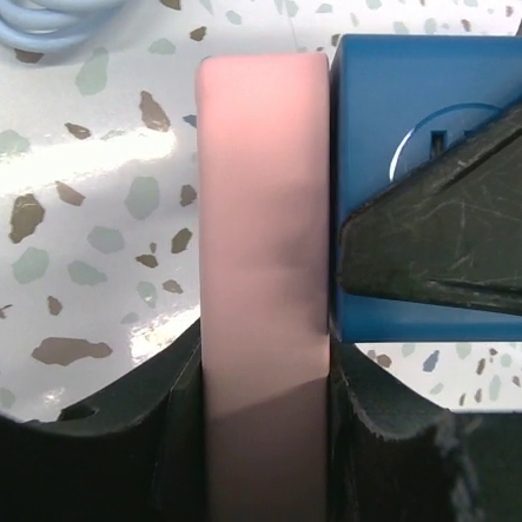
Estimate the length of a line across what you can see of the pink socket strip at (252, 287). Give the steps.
Real span ≈ 2.6 cm
Endpoints: (200, 287), (326, 287)
Apparent span = 326 - 200 = 126 px
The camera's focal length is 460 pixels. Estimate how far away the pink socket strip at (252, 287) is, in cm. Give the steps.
Distance from the camera = focal length · real span / apparent span = 460 · 2.6 / 126 = 9.5 cm
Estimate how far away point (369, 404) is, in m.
0.08
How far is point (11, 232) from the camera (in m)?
0.19
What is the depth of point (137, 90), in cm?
21.5
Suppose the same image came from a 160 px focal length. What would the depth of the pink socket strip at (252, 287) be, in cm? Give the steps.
Distance from the camera = focal length · real span / apparent span = 160 · 2.6 / 126 = 3.3 cm
